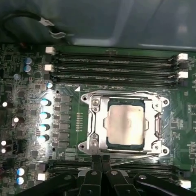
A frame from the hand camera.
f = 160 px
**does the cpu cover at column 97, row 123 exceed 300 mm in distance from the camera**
no

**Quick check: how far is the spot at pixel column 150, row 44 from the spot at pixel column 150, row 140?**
approximately 109 mm

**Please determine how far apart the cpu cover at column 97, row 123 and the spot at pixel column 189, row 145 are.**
approximately 109 mm

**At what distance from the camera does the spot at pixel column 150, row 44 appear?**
approximately 190 mm

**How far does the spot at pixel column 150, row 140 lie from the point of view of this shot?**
approximately 180 mm

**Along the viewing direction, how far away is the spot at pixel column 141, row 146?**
approximately 180 mm

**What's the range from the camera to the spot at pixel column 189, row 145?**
approximately 189 mm

